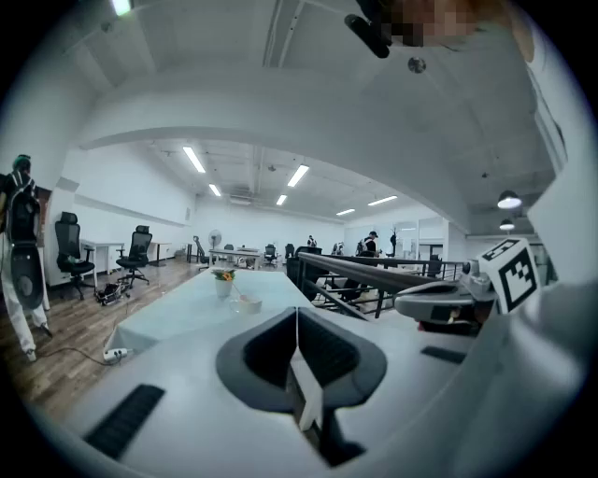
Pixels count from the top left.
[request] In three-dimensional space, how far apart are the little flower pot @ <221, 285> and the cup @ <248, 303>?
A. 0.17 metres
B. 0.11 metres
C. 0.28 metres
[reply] C
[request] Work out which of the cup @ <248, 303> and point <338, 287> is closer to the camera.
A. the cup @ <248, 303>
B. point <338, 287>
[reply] A
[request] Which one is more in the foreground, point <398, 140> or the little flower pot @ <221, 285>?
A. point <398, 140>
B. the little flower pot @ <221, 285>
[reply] B
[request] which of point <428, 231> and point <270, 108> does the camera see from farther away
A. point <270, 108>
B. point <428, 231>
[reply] B
